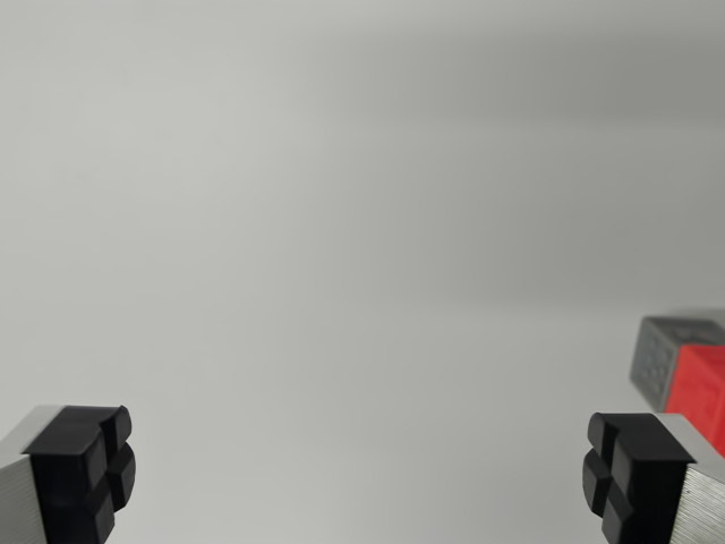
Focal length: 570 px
> Tell me how far into the scene the spot at pixel (512, 24) sits, measured from the camera. In cm, please.
Roughly 37.5 cm
> Need depth of the spot at pixel (509, 265) from the camera. In cm, please.
Roughly 42.7 cm
> Would the spot at pixel (154, 56) be more than 20 cm from the camera in this shot?
Yes
> I want to know how far the spot at pixel (152, 137) is from the camera. In cm, please.
Roughly 40.1 cm
> Estimate how far from the lens the spot at pixel (291, 496) is. In cm, please.
Roughly 49.2 cm
> If I'm looking through this camera, how far away is the spot at pixel (126, 44)? In cm, please.
Roughly 38.3 cm
